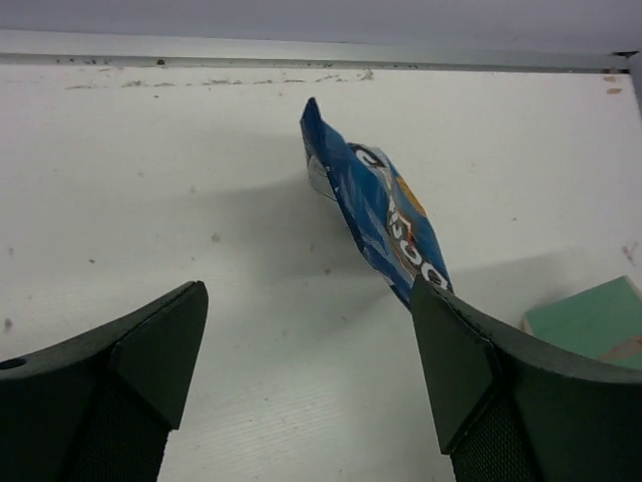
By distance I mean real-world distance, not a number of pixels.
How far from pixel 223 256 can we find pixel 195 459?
6.65 inches

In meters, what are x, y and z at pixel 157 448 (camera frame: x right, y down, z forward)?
(-0.047, 0.057, 0.108)

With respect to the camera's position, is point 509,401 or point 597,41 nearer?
point 509,401

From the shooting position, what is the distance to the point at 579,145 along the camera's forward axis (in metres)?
0.522

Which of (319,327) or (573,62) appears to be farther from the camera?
(573,62)

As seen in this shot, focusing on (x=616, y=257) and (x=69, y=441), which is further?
(x=616, y=257)

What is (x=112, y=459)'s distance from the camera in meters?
0.087

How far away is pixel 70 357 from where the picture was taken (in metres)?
0.080

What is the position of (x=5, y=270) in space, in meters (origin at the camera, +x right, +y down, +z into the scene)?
(-0.243, 0.020, 0.292)

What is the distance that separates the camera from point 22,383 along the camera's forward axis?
63 millimetres

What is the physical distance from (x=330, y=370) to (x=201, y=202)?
0.636ft

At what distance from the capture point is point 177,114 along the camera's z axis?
0.349 meters

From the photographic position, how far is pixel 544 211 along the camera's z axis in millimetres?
485

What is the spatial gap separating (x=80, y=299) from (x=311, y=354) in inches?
7.78

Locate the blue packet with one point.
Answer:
(381, 206)

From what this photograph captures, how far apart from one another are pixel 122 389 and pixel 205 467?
0.914 feet

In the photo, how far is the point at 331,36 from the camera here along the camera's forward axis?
0.408 m

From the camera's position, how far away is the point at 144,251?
0.326m
